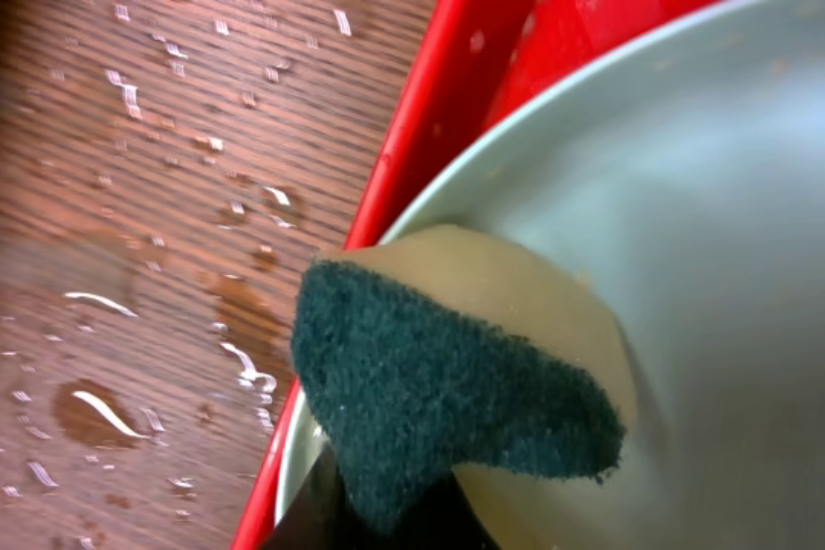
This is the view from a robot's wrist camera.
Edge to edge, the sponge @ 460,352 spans 3.4 cm.
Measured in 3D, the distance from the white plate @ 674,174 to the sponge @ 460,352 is 4.9 cm.
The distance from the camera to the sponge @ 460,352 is 6.0 cm.
